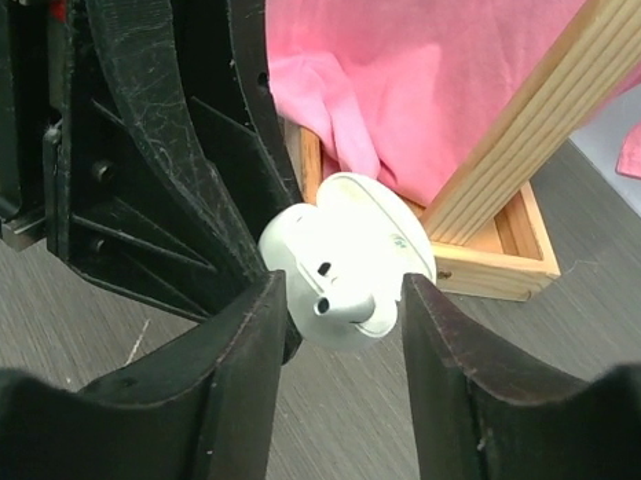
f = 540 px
What is the depth separation between point (436, 290) and point (435, 11), the farther of the two?
A. 63.9 cm B. 31.4 cm
B.

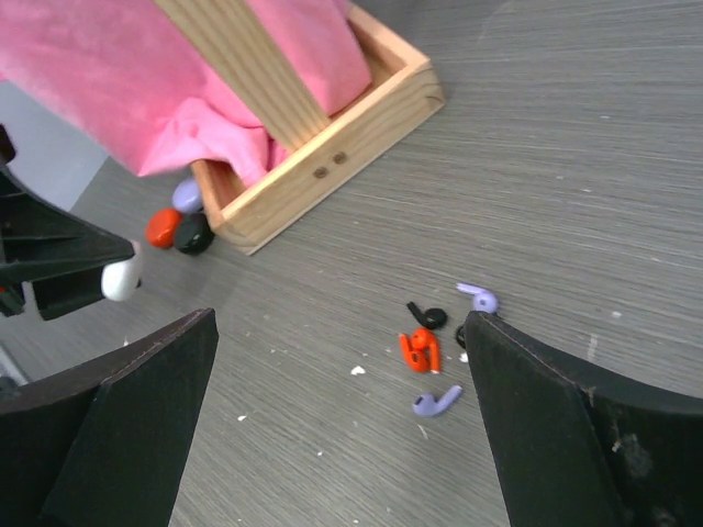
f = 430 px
What is the depth separation between point (634, 250) and point (124, 326), the farther of the two?
A. 20.6 cm B. 11.9 cm C. 6.9 cm D. 4.0 cm
A.

